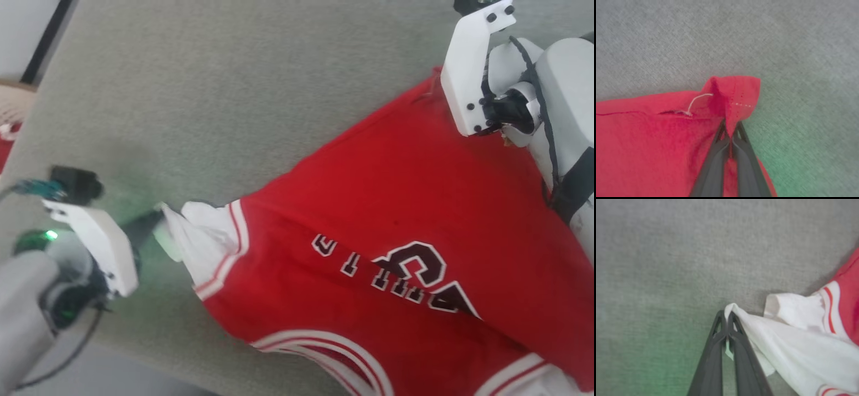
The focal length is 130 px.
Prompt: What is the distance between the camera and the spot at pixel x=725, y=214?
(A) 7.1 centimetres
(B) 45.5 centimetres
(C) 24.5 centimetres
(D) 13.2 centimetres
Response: (D) 13.2 centimetres

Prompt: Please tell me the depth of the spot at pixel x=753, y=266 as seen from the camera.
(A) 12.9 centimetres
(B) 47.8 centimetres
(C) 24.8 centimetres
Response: (A) 12.9 centimetres

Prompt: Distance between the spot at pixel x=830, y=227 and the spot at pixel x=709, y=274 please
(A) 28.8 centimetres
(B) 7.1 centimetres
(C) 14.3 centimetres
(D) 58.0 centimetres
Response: (C) 14.3 centimetres

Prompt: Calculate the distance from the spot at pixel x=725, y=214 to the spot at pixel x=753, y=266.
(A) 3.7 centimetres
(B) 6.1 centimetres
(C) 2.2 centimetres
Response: (B) 6.1 centimetres

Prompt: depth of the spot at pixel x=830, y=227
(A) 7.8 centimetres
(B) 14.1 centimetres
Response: (B) 14.1 centimetres

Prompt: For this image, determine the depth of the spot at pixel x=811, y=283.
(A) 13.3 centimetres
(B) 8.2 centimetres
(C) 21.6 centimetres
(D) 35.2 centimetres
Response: (A) 13.3 centimetres

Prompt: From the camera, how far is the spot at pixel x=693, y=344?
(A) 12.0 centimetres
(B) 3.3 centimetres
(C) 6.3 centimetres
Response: (A) 12.0 centimetres

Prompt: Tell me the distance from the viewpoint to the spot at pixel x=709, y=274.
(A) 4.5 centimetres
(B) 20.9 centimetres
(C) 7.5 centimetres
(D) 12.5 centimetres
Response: (D) 12.5 centimetres

